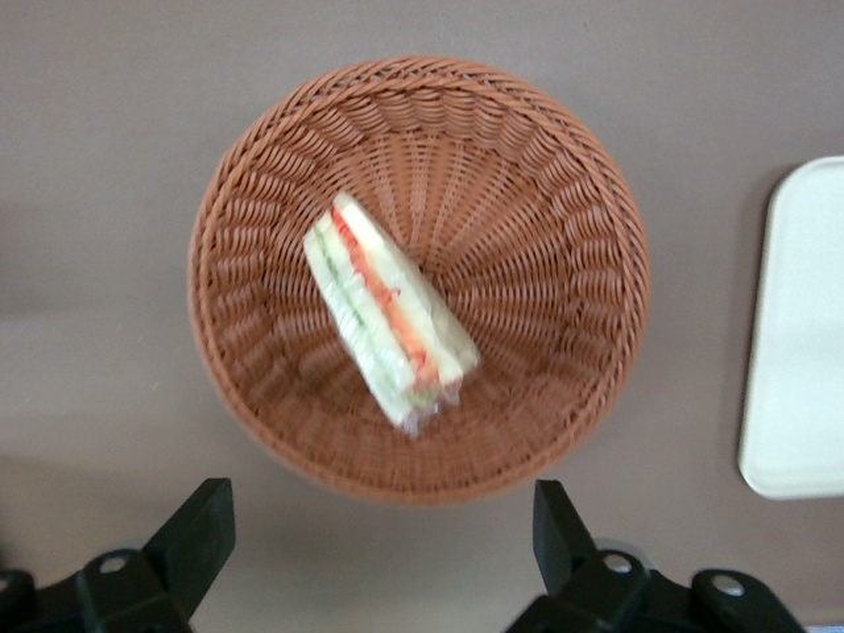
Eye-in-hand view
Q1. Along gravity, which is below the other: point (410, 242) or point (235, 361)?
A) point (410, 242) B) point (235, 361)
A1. A

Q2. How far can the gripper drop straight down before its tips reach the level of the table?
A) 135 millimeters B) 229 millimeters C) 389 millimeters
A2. B

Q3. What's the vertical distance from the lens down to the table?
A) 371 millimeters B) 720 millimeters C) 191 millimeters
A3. A

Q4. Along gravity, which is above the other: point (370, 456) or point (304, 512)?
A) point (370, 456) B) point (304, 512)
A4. A

